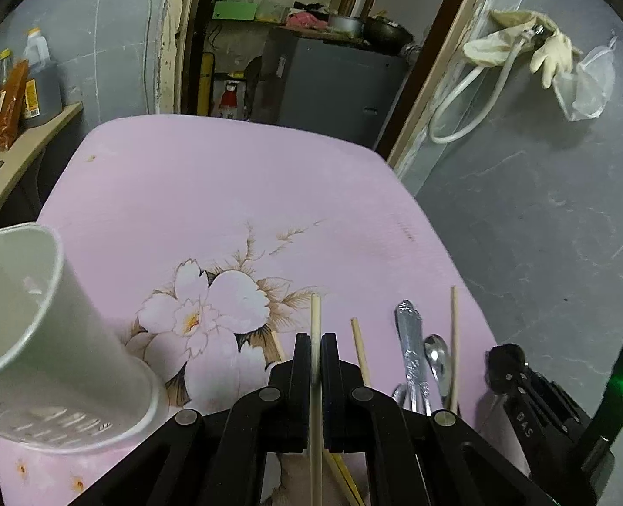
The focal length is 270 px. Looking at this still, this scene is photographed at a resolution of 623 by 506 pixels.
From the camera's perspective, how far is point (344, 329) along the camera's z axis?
20.0 centimetres

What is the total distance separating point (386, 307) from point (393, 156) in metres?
0.762

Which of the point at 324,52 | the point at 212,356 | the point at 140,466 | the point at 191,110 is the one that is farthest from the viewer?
the point at 191,110

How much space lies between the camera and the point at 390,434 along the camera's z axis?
5.4 cm

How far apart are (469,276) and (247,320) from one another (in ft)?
2.452

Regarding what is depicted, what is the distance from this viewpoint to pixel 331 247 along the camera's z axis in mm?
249

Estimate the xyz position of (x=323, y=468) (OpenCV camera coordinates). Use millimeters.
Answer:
(8, 137, 131)

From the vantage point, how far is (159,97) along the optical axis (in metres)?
0.481

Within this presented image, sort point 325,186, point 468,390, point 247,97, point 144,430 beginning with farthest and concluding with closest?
point 247,97
point 325,186
point 468,390
point 144,430

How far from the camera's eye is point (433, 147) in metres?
0.773

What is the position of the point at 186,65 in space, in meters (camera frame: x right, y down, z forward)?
(-0.316, -0.489, 0.508)

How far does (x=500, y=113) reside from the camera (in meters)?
0.540

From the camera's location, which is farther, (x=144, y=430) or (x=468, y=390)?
(x=468, y=390)

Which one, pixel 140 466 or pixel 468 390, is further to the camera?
pixel 468 390

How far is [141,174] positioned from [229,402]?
0.246 m

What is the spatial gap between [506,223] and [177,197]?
742mm

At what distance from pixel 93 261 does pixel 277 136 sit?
0.951 ft

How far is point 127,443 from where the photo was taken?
0.101 meters

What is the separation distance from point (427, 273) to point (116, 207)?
32.3 centimetres

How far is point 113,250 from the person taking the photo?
18.6 centimetres

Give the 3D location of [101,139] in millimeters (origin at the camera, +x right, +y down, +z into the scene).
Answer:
(-295, -169, 265)

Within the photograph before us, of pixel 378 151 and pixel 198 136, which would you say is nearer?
pixel 198 136

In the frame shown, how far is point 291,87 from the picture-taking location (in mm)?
866
